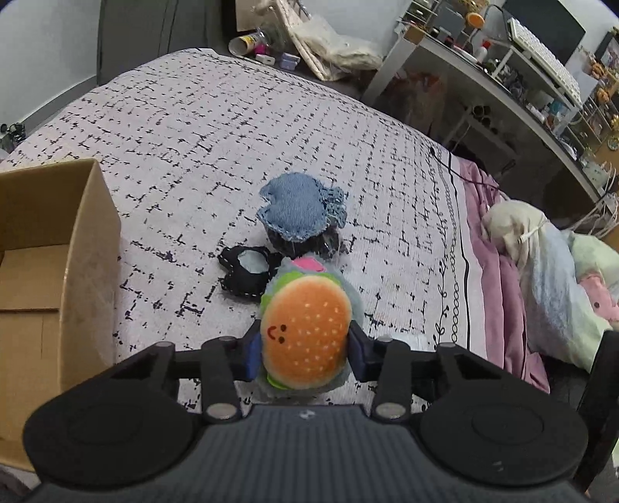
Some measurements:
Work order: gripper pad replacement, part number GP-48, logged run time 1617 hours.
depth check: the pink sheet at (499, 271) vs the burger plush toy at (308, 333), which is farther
The pink sheet.
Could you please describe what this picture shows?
A black gripper is holding a smiling, burger-like plush toy above a bed with a black-and-white patterned cover, with a box on the left and a cluttered desk in the background.
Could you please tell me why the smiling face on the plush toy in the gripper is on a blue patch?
The smiling face is actually on an orange patch, not a blue one.
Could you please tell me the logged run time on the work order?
The logged run time is 1617 hours.
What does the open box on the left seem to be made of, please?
It seems to be made of brown cardboard.
